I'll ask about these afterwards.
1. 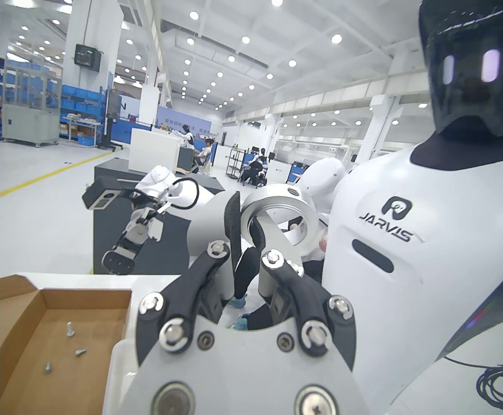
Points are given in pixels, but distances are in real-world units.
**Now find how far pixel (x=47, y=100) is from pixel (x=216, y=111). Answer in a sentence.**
Measured in 3D, the distance from pixel (x=216, y=111) to pixel (x=47, y=100) is 15.8 ft.

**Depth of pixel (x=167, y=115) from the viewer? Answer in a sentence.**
Pixel (x=167, y=115) lies at roughly 21.0 ft from the camera.

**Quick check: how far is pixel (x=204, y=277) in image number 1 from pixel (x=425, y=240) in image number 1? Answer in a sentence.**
A straight line from pixel (x=204, y=277) in image number 1 to pixel (x=425, y=240) in image number 1 would be 0.9 ft long.

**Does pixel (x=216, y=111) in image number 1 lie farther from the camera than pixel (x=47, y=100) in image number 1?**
yes

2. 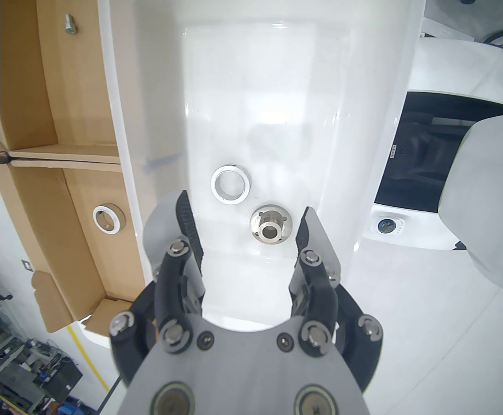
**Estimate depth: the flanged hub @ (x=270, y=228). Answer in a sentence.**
From the viewpoint of this photo, the flanged hub @ (x=270, y=228) is 0.8 ft away.

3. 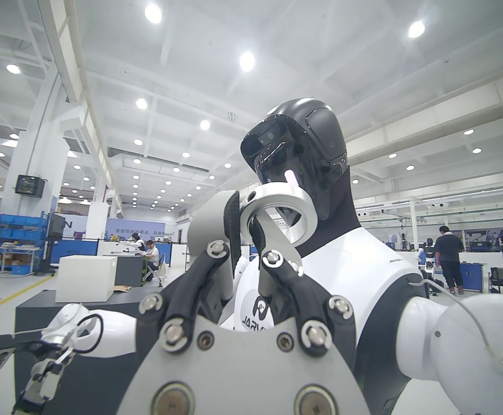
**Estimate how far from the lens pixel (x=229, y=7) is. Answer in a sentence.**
Measured from the camera, pixel (x=229, y=7) is 10.0 ft away.

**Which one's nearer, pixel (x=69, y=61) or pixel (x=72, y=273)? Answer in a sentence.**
Between pixel (x=72, y=273) and pixel (x=69, y=61), the nearer to the camera turns out to be pixel (x=72, y=273).

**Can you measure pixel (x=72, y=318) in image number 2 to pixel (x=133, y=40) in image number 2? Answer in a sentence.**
The vector from pixel (x=72, y=318) in image number 2 to pixel (x=133, y=40) in image number 2 has a length of 1.6 ft.

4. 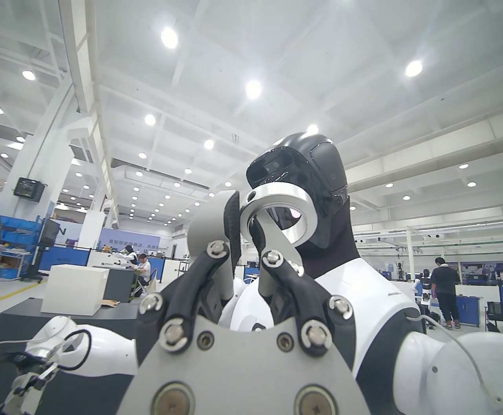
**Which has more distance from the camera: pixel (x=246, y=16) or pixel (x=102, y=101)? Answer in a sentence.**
For pixel (x=102, y=101) versus pixel (x=246, y=16), the deeper object is pixel (x=102, y=101).

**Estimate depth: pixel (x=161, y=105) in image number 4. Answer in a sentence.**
Along the camera's viewing axis, pixel (x=161, y=105) in image number 4 is 16.2 ft out.

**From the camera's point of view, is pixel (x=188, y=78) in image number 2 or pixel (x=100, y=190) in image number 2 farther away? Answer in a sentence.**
Between pixel (x=188, y=78) in image number 2 and pixel (x=100, y=190) in image number 2, the one that lies farther from the camera is pixel (x=100, y=190) in image number 2.

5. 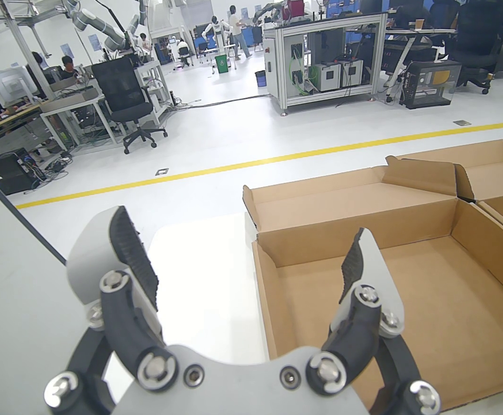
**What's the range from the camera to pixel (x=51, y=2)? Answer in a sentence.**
In camera coordinates, pixel (x=51, y=2) has a depth of 9.9 ft.

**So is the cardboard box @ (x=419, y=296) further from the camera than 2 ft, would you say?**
no

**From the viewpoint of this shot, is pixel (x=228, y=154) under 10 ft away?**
yes

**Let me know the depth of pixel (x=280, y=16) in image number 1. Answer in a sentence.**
Along the camera's viewing axis, pixel (x=280, y=16) in image number 1 is 13.8 ft out.

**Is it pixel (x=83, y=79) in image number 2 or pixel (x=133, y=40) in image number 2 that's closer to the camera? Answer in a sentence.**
Checking pixel (x=83, y=79) in image number 2 against pixel (x=133, y=40) in image number 2, the one with less depth is pixel (x=133, y=40) in image number 2.

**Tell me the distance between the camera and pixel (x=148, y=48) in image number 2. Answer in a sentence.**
From where the picture was taken, pixel (x=148, y=48) in image number 2 is about 0.5 ft away.

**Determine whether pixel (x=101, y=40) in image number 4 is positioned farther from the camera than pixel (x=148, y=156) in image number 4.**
no

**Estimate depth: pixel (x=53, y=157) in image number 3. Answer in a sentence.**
Pixel (x=53, y=157) in image number 3 sits 16.1 ft from the camera.

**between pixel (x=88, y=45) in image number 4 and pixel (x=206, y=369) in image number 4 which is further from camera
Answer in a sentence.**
Given pixel (x=88, y=45) in image number 4 and pixel (x=206, y=369) in image number 4, the farther one from the lens is pixel (x=88, y=45) in image number 4.

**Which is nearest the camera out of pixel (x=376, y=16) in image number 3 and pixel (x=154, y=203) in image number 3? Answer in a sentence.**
Out of pixel (x=376, y=16) in image number 3 and pixel (x=154, y=203) in image number 3, closest to the camera is pixel (x=376, y=16) in image number 3.

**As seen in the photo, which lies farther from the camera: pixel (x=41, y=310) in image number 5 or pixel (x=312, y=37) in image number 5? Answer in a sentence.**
Of pixel (x=41, y=310) in image number 5 and pixel (x=312, y=37) in image number 5, the one farther from the camera is pixel (x=312, y=37) in image number 5.

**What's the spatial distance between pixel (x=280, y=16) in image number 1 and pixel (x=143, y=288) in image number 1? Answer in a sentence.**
The straight-line distance between pixel (x=280, y=16) in image number 1 and pixel (x=143, y=288) in image number 1 is 20.4 ft.

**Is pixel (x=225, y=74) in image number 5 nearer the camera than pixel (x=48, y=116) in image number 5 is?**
no

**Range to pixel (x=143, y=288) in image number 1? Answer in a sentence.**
The z-distance from the camera to pixel (x=143, y=288) in image number 1 is 2.0 ft.

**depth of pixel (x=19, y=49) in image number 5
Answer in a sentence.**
The distance from the camera to pixel (x=19, y=49) in image number 5 comes out to 10.6 ft.

